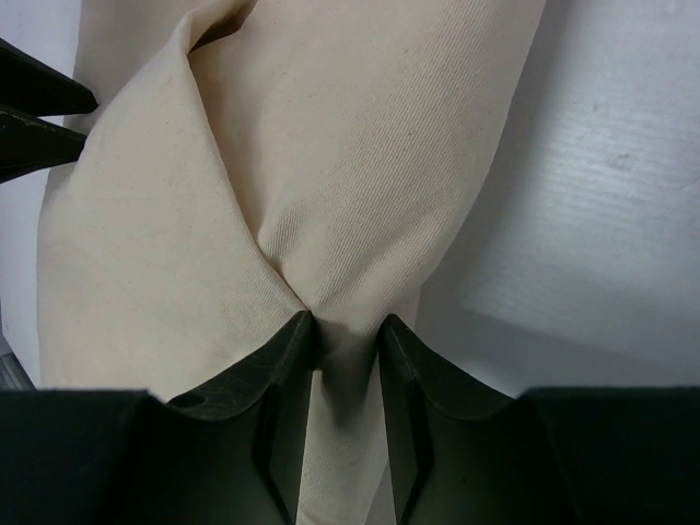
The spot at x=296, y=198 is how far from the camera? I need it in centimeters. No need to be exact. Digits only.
15
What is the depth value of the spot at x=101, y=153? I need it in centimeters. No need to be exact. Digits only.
21
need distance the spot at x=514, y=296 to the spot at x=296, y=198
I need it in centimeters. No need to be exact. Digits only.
8
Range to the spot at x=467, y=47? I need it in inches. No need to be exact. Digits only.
5
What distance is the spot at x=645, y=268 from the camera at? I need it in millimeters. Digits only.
115
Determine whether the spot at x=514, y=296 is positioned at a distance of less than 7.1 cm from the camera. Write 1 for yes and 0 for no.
0
